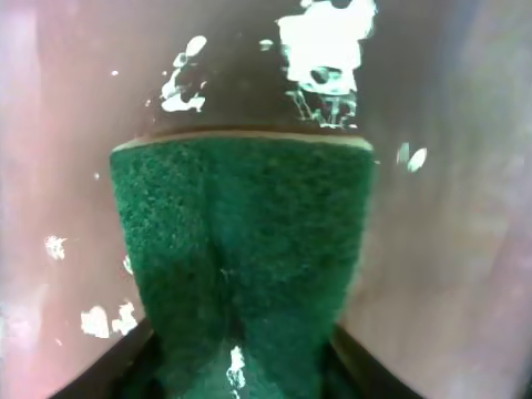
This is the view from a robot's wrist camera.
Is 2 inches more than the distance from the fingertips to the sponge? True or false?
true
